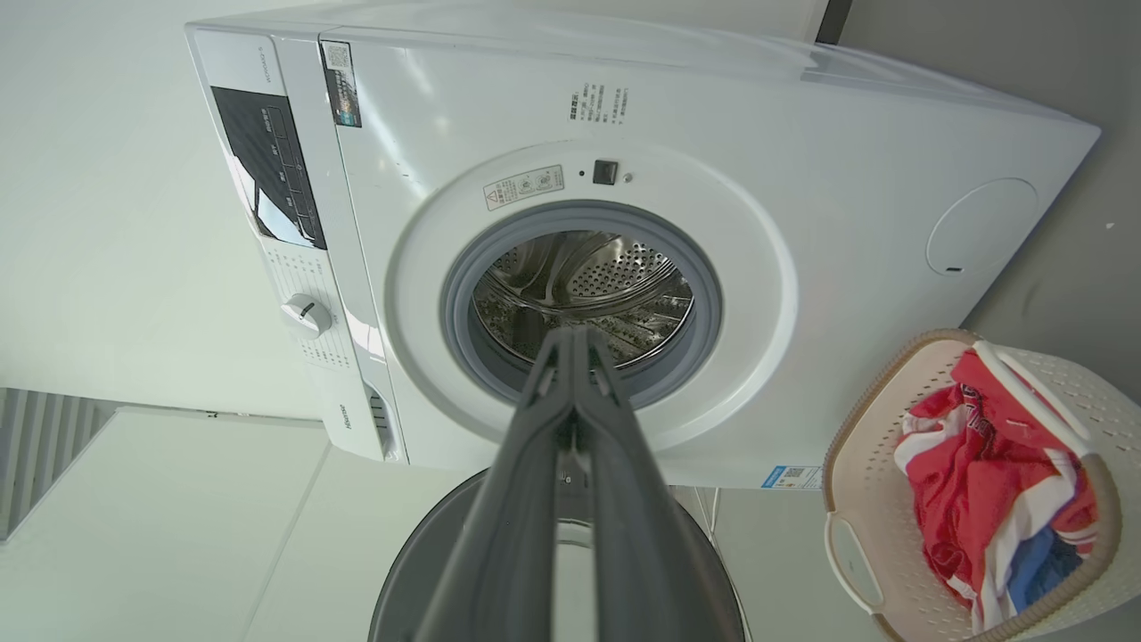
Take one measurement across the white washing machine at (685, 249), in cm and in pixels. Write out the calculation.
Physical span ≈ 81.5 cm
Edge pixels: (251, 223), (1000, 269)
Apparent span = √((1000 − 251)² + (269 − 223)²) = 750 px
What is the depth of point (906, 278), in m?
0.474
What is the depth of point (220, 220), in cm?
108.3
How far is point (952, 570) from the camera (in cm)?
47.0
